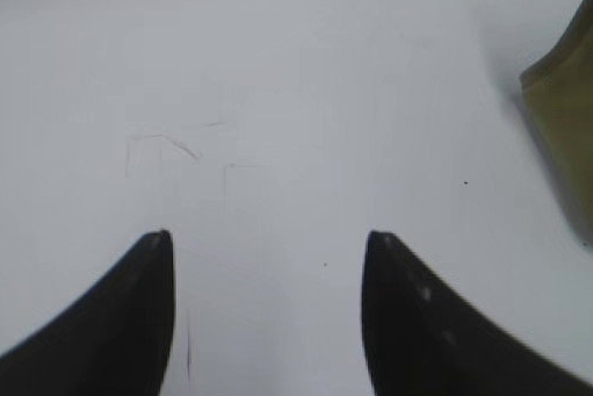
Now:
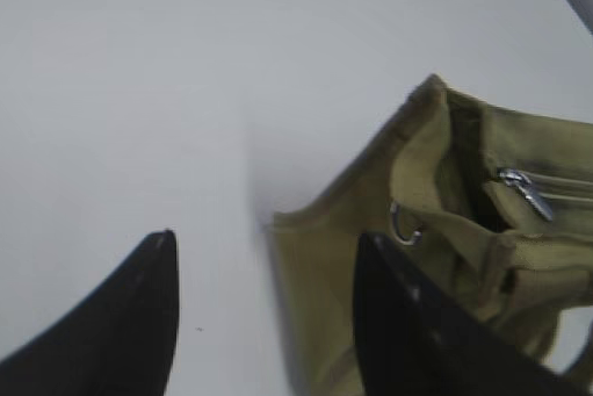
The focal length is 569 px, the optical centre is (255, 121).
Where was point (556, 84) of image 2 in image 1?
out of view
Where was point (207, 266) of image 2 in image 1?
[460, 133]
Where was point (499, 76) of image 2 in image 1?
out of view
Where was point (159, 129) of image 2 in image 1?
[394, 31]
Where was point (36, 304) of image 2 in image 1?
[314, 165]
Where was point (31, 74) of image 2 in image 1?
[279, 6]
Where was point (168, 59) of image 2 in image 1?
out of view
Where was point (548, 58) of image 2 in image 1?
out of view
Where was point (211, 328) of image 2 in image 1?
[473, 181]
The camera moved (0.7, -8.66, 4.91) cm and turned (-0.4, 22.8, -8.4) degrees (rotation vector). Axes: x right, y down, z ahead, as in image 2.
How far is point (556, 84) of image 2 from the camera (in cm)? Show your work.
Match in image 1: out of view, so can't triangulate
Depth by eye ≈ 75.0 cm
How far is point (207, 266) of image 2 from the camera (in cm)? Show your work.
Match in image 1: (460, 133)
Lens distortion: small
Corrected for the turn = (460, 133) rotated by (0.4, -22.8, 8.4) degrees = (223, 140)
Parallax in y = 140 − 266 = -126 px
Pixels from centre = 140 − 121 = 19 px
Depth = (focal length × move down − pixels from centre × move ahead) ÷ parallax = (569 × (-8.66) − 19 × 4.91) ÷ (-126) = (-4927.54 − 93.29) ÷ (-126) = -5020.83 ÷ (-126) = 39.8 cm
